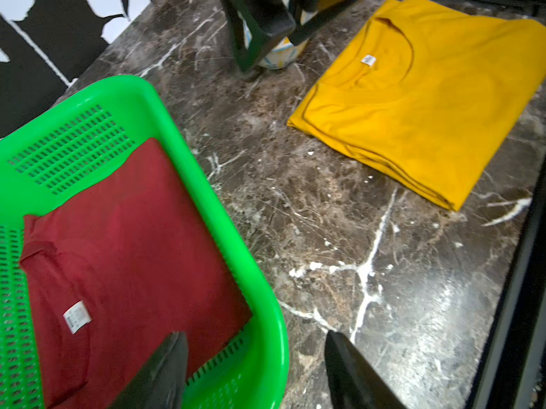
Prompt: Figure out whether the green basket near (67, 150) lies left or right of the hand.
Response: Left

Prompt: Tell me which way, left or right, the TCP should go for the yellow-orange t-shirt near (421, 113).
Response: Right

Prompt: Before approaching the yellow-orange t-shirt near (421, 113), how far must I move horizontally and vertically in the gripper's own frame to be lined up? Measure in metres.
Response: 0.211 metres right, 0.051 metres up

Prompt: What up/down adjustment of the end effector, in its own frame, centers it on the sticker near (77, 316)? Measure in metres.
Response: 0.134 metres down

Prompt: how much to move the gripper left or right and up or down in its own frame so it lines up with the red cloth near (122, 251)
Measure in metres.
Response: 0.163 metres left, 0.089 metres down

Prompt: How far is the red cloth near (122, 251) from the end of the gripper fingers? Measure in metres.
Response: ~0.257 metres

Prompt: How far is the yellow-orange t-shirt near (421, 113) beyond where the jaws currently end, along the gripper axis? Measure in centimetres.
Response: ~26.1 centimetres

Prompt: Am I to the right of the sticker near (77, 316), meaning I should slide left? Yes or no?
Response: Yes

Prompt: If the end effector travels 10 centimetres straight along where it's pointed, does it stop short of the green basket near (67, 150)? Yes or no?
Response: Yes

